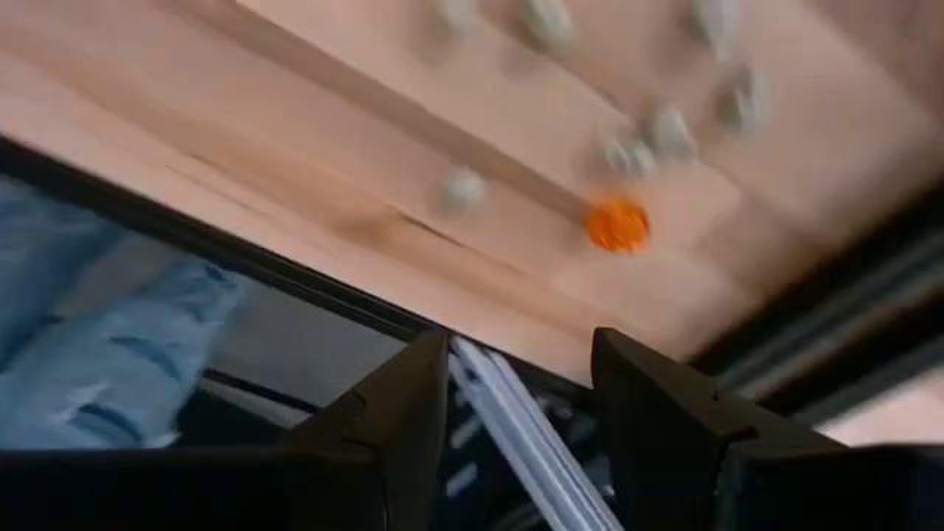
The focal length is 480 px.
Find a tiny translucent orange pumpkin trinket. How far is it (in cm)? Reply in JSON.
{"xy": [617, 220], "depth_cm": 18.1}
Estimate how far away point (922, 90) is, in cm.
15.0
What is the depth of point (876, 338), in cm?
19.8
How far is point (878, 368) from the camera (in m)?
0.203
